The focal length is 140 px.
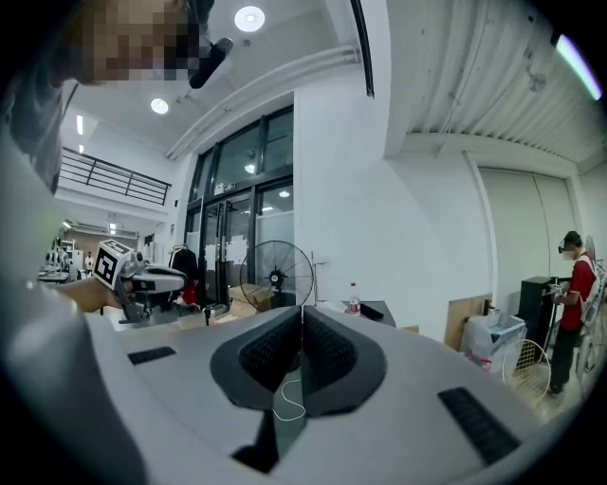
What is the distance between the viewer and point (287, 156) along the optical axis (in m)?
2.55

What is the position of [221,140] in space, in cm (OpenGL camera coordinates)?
(-251.4, 297.3, -353.8)

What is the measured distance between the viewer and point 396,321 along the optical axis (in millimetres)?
1250

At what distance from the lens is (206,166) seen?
3.74 meters

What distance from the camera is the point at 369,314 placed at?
858mm

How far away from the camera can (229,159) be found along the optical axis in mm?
3327

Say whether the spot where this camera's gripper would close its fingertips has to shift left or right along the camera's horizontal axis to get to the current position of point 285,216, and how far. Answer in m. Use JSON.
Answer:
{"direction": "left", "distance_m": 0.305}

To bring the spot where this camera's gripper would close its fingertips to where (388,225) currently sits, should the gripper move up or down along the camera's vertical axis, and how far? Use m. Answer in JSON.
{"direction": "up", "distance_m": 0.186}

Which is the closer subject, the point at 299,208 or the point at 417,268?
the point at 417,268

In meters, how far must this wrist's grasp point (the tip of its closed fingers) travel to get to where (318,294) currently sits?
1.62

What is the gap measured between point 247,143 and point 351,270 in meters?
3.75

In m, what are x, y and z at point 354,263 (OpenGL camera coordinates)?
(0.539, -0.275, -1.500)

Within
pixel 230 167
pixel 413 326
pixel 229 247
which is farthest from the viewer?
pixel 230 167

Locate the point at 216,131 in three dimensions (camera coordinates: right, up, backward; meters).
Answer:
(-2.483, 3.047, -3.163)

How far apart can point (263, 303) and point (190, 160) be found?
196.72 inches

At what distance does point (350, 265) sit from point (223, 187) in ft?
9.99

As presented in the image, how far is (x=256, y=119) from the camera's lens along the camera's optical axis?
9.912 ft

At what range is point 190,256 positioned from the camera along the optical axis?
2755mm

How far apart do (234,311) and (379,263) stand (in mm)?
1945

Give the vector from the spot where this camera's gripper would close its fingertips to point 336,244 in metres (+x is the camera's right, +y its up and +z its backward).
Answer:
(0.365, -0.020, -1.490)

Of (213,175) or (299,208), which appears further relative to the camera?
(213,175)

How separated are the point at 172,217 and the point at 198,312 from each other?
293.6cm

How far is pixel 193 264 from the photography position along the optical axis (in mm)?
2821

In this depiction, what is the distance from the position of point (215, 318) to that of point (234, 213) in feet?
6.55

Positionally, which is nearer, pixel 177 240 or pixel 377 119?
pixel 377 119

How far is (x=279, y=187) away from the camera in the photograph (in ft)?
8.14

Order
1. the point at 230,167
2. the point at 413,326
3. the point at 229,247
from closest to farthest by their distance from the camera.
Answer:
the point at 413,326 < the point at 229,247 < the point at 230,167
